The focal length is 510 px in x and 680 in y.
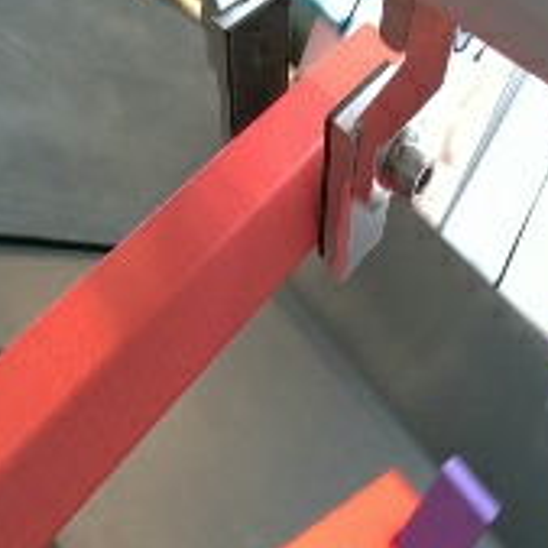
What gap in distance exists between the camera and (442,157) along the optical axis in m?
0.586

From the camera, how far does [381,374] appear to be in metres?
0.548

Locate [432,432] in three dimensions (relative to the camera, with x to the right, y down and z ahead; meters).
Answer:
(0.163, 0.123, 0.515)

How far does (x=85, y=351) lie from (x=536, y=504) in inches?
19.07

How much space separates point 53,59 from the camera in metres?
0.421

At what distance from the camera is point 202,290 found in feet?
0.374

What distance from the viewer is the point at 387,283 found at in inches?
22.02

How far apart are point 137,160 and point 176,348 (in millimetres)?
394

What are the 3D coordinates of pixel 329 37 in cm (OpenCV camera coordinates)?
(24.0, -77.4, 222.2)

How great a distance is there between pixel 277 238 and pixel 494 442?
1.448 ft

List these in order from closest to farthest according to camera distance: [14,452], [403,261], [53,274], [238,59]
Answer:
[14,452], [238,59], [53,274], [403,261]

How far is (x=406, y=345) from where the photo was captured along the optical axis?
0.540m

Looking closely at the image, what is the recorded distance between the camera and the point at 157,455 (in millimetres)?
317

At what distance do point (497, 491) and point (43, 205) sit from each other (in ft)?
1.479

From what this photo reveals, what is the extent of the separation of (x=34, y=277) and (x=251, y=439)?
183 mm

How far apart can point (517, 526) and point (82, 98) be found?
0.493m

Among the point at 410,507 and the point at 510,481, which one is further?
the point at 510,481

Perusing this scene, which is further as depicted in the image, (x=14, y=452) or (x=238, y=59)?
(x=238, y=59)

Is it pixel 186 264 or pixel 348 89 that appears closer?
pixel 186 264

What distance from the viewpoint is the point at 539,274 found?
7.273ft

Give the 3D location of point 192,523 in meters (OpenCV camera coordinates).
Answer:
(-0.048, 0.111, 0.295)

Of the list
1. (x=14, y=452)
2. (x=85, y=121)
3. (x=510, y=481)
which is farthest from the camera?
(x=510, y=481)

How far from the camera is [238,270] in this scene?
0.395 ft
